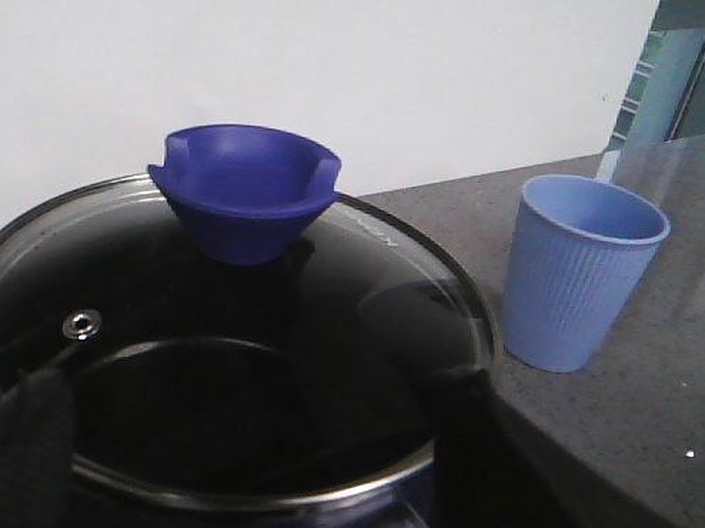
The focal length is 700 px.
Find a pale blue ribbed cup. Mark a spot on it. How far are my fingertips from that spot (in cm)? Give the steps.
Where the fingertips would meet: pixel (259, 422), depth ≈ 11.6 cm
Pale blue ribbed cup: pixel (590, 236), depth ≈ 38.2 cm
Ahead = object depth − fingertip depth = 38.2 − 11.6 = 26.6 cm
Right of the fingertips ≈ 17.7 cm
Down from the fingertips ≈ -2.6 cm
Total distance = √(ahead² + right² + down²) = √(26.6² + 17.7² + (-2.6)²) = 32.1 cm
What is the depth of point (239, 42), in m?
0.488
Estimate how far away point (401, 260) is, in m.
0.263
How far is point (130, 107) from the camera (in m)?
0.472
